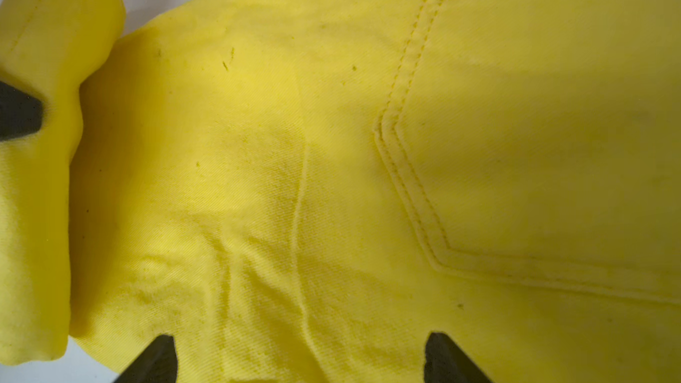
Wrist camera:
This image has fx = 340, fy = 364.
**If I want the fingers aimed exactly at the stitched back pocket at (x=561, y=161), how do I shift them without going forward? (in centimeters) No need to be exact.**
right by 9, up by 4

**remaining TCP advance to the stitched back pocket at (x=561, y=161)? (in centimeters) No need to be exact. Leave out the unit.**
4

